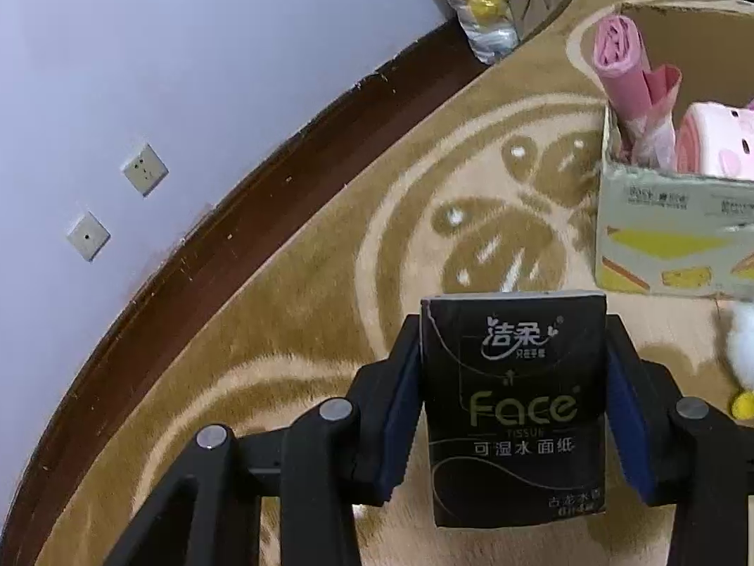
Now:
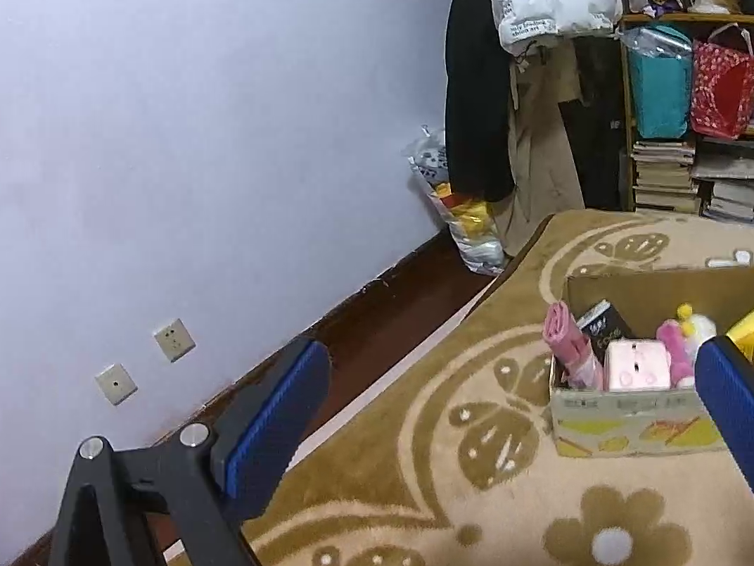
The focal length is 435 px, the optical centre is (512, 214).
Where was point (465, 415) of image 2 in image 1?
[455, 217]
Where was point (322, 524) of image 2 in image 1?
[250, 393]
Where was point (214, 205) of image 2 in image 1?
[181, 9]
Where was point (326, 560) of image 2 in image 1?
hidden
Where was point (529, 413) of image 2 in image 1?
[551, 217]
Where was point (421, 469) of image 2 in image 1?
[387, 303]
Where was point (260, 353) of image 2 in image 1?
[242, 167]
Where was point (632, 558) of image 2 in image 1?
hidden
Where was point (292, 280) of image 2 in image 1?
[274, 80]
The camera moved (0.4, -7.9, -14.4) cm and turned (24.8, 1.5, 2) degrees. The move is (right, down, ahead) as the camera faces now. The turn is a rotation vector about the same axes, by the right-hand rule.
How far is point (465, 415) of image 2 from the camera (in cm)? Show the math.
Same point in image 1: (455, 217)
Lens distortion: too large to triangulate
Estimated depth ≈ 42.1 cm
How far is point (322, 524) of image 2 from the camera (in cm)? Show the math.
Same point in image 1: (250, 393)
Lens distortion: too large to triangulate
Estimated depth ≈ 29.9 cm
